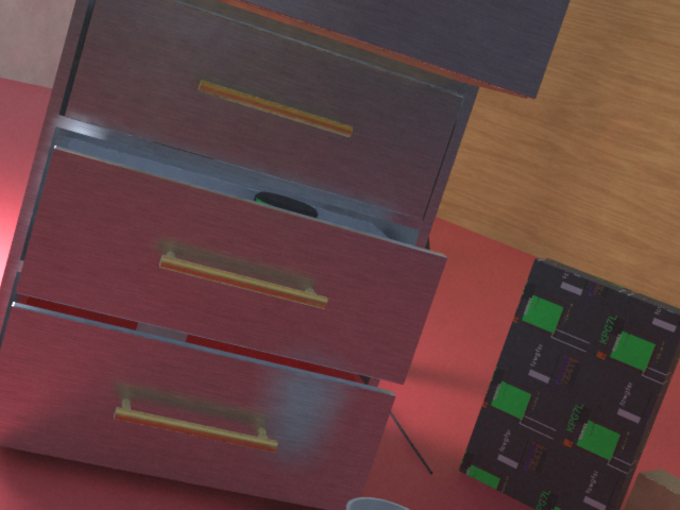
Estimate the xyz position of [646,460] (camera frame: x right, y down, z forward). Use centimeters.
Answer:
(48.1, 32.2, 158.0)

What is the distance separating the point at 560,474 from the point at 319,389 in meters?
0.393

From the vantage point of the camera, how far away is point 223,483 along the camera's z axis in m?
0.976

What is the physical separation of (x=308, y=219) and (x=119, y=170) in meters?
0.173

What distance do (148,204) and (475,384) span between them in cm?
94.6

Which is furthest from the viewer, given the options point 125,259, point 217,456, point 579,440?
point 579,440

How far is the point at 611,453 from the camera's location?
1180 mm

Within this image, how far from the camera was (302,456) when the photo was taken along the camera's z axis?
0.986m

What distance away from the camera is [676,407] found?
2.012m

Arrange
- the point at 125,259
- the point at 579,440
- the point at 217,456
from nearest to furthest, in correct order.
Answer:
the point at 125,259, the point at 217,456, the point at 579,440

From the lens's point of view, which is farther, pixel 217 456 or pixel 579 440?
pixel 579 440

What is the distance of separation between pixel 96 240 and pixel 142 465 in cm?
22.5

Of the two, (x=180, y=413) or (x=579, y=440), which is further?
(x=579, y=440)

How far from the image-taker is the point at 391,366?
38.25 inches

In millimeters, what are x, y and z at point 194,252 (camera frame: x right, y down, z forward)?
(-130, -2, 904)

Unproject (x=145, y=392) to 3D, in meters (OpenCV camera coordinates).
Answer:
(-0.181, 0.127, 0.936)

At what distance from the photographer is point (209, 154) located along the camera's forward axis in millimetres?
987

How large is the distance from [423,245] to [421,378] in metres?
0.599

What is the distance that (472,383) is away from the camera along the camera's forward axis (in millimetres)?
1703

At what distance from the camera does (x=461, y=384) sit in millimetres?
1675

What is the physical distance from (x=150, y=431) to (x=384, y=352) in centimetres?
23.2

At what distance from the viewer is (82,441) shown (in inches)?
36.81
